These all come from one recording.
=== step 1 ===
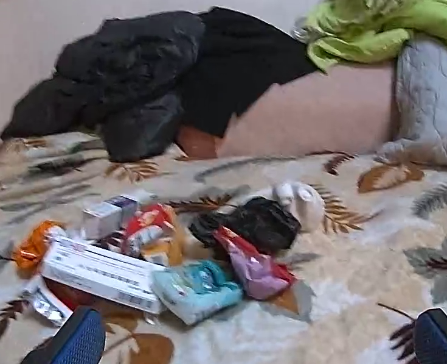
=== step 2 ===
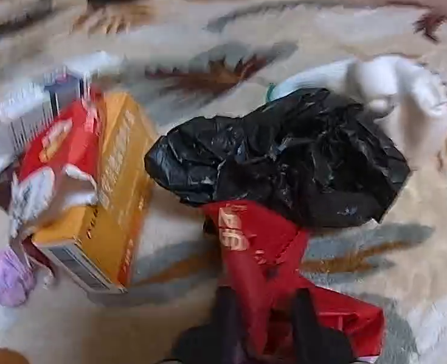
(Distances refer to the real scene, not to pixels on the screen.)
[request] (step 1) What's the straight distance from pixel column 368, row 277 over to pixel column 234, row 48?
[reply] About 62.6 centimeters apart.
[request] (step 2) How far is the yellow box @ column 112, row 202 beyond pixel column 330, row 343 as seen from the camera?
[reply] I'd say 8.0 centimeters.
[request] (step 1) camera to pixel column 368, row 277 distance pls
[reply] It's about 35.4 centimeters away.
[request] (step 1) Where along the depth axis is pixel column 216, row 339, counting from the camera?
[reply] Approximately 29.2 centimeters.
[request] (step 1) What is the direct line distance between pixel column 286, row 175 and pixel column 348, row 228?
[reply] It comes to 19.8 centimeters.
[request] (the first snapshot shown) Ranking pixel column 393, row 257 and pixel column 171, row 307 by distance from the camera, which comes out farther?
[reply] It's pixel column 393, row 257.
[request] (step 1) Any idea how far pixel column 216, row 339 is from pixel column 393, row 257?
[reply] They're about 21.7 centimeters apart.
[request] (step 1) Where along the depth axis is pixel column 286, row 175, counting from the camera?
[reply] 63.0 centimeters from the camera.
